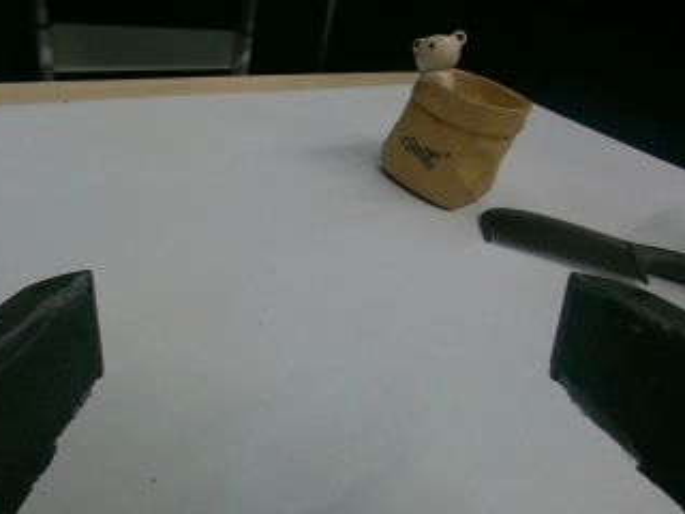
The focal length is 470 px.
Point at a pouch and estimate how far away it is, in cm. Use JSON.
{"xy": [454, 138], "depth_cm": 30.4}
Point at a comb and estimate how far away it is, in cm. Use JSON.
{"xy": [570, 245], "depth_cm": 32.3}
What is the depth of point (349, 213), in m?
0.305
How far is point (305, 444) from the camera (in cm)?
17.0
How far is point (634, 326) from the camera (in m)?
0.070
